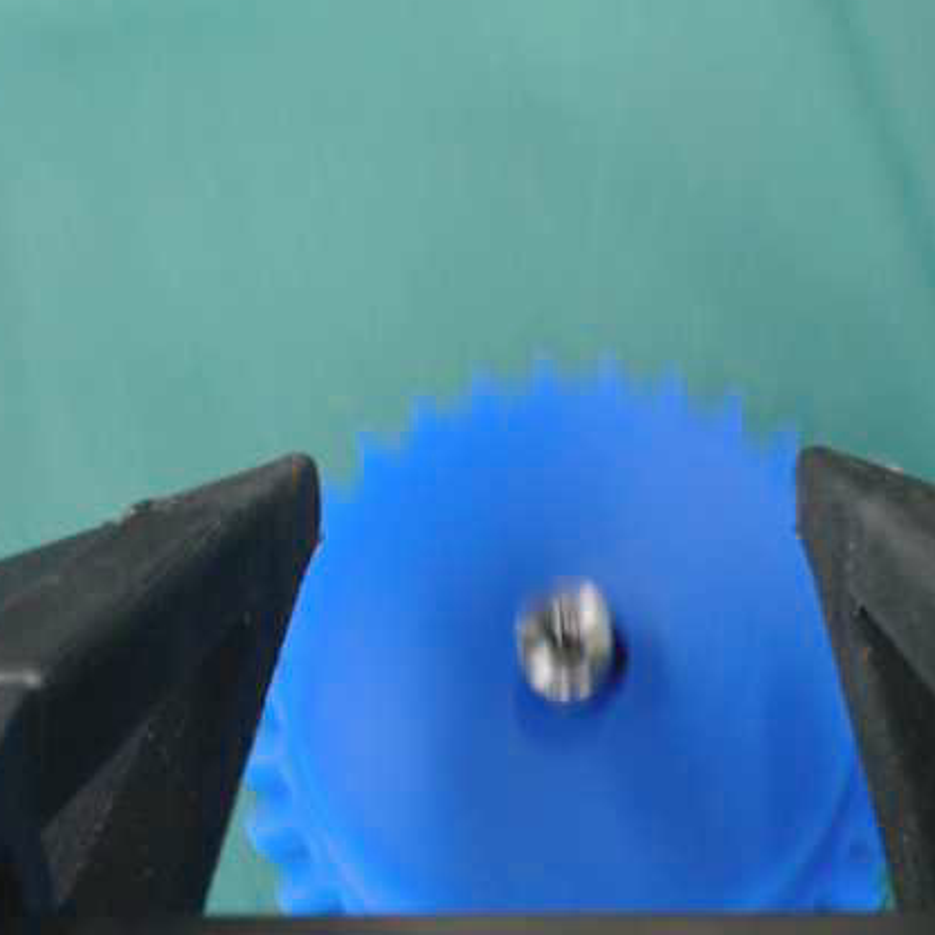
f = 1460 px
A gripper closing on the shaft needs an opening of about 0.011 meters.
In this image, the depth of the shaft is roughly 0.163 meters.
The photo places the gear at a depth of 0.162 meters.
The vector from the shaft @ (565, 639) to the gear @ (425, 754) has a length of 0.020 meters.
